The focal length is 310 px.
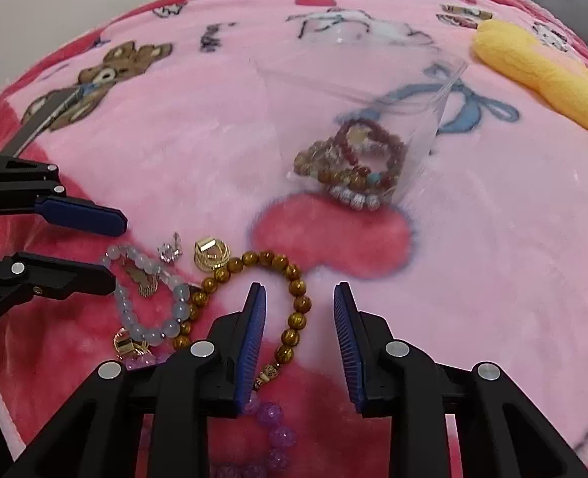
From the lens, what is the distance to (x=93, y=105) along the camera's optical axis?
0.269 m

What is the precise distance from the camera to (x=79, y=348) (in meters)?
0.120

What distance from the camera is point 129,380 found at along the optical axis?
2.64 inches

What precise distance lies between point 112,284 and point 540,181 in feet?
0.919

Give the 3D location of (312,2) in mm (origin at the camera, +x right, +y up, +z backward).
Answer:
(38, 488, -504)

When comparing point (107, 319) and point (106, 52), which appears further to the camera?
point (106, 52)

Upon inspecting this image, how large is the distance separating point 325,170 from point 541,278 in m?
0.137

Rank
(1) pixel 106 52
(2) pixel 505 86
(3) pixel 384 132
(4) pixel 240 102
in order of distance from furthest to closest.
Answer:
(1) pixel 106 52 → (2) pixel 505 86 → (4) pixel 240 102 → (3) pixel 384 132

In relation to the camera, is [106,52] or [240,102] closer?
[240,102]

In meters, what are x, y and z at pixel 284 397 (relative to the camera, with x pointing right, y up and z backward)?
(-0.004, -0.063, -0.112)

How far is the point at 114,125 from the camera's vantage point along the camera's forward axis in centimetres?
23.3

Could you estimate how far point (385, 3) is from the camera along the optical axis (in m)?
0.519

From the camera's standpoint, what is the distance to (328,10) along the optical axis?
0.474m

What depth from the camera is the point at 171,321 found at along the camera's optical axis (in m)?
0.124

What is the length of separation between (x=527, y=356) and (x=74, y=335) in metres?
0.219

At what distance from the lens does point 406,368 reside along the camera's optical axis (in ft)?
0.232

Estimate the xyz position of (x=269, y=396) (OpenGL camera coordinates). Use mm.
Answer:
(-10, -63, -113)

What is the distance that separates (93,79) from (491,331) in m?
0.520

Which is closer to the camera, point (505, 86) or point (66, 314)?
point (66, 314)

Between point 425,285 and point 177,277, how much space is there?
118 millimetres

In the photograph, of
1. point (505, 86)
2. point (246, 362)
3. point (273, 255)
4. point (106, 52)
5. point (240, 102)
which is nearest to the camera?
point (246, 362)

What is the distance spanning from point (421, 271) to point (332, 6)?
600 millimetres

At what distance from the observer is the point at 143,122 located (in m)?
0.230
